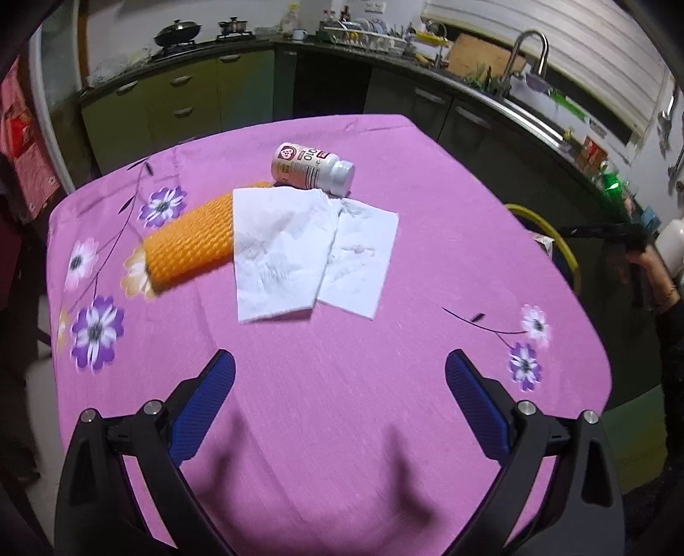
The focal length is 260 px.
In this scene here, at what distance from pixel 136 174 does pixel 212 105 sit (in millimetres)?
1499

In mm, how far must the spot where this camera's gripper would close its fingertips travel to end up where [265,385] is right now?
67

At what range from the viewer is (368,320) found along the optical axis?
0.656 ft

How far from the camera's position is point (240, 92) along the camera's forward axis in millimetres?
1300

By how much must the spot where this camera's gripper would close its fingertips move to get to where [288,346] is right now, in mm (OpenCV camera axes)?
(-36, 11, 49)

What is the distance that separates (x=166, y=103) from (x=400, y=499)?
6.025 feet

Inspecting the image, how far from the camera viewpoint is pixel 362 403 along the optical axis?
0.163 meters

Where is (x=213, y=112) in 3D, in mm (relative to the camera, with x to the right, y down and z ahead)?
(-808, -1088, 1300)

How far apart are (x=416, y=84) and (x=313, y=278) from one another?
941 millimetres

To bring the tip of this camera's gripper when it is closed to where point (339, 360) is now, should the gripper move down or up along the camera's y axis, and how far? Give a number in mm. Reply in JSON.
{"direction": "down", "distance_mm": 21}

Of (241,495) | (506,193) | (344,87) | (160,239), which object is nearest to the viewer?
(241,495)

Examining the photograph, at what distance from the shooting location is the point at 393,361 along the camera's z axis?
0.602ft

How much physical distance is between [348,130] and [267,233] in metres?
0.256

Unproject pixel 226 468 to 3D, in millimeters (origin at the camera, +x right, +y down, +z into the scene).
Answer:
(-72, 119, 124)

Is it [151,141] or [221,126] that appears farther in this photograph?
[221,126]

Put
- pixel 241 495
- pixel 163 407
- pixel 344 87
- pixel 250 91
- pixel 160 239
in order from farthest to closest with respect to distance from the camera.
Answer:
pixel 250 91
pixel 344 87
pixel 160 239
pixel 241 495
pixel 163 407

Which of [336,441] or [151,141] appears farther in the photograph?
[151,141]

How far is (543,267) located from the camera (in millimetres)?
276

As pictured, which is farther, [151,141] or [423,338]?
[151,141]

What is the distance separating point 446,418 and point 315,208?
0.692 ft

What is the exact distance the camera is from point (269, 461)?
0.436ft

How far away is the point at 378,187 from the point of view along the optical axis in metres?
0.300

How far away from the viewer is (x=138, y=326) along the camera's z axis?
16.5cm

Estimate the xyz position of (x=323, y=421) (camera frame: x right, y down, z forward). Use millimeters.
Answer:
(-10, 91, 153)

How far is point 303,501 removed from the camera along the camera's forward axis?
0.393ft

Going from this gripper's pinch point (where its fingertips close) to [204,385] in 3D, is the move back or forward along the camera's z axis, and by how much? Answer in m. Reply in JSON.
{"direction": "back", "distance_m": 0.048}

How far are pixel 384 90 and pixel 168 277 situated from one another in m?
1.075
